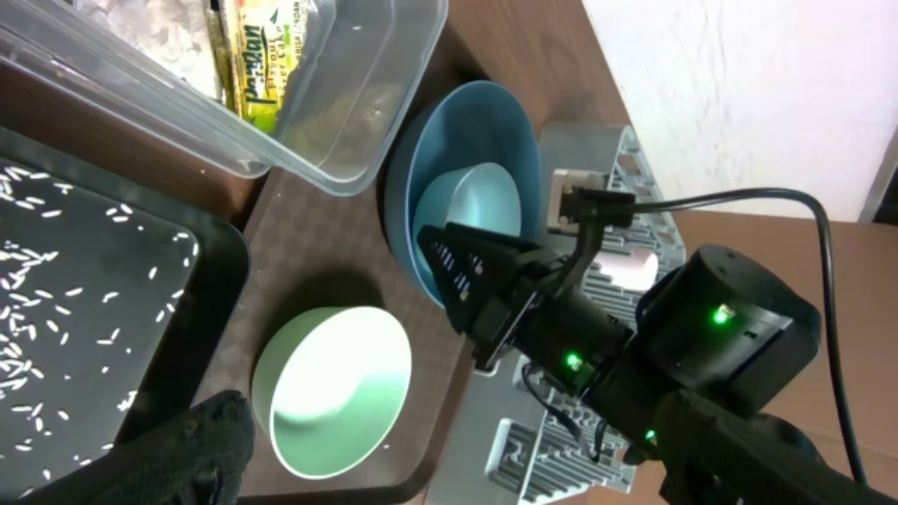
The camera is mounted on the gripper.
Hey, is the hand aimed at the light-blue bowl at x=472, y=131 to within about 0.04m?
Yes

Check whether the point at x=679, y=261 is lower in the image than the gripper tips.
No

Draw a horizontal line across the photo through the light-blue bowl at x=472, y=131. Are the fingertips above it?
No

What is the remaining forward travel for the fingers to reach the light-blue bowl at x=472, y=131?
0.357m

